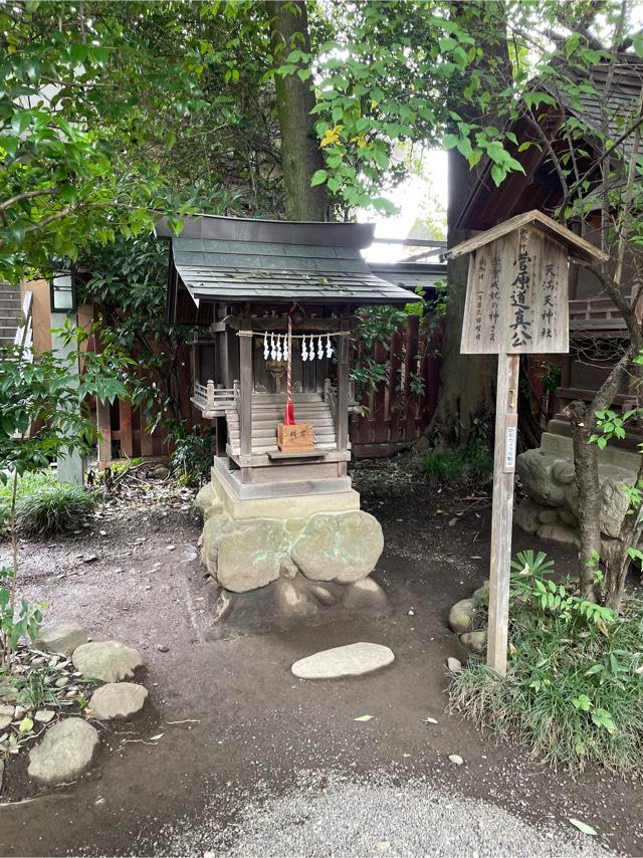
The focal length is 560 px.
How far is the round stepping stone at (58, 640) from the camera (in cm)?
367.8
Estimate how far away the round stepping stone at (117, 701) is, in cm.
314.6
